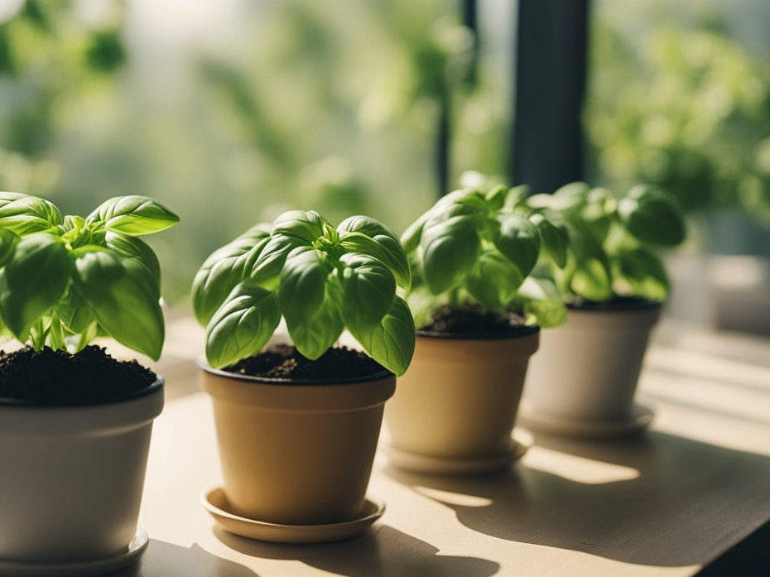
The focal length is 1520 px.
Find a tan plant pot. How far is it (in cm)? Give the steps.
Position in the image: (297, 445)
Edge pixels: (217, 436), (375, 450)
Size in the image = √((375 - 217)² + (450 - 436)²) = 159 px
True size ≈ 9.2 cm
Distance from the camera = focal length × true size / size in the image = 1520 × 9.2 / 159 = 87.9 cm
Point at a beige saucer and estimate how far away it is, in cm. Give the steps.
Position in the image: (290, 530)
Edge pixels: (203, 506), (369, 526)
Size in the image = √((369 - 203)² + (526 - 506)²) = 167 px
True size ≈ 9.9 cm
Distance from the camera = focal length × true size / size in the image = 1520 × 9.9 / 167 = 90.1 cm
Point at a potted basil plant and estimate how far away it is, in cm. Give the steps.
Position in the image: (48, 389)
Edge pixels: (41, 199), (48, 576)
Size in the image = √((48 - 41)² + (576 - 199)²) = 377 px
True size ≈ 20.2 cm
Distance from the camera = focal length × true size / size in the image = 1520 × 20.2 / 377 = 81.4 cm
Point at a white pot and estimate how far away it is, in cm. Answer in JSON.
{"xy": [45, 474], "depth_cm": 80.5}
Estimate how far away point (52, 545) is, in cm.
82.4
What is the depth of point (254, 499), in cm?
90.3
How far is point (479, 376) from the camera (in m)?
1.00
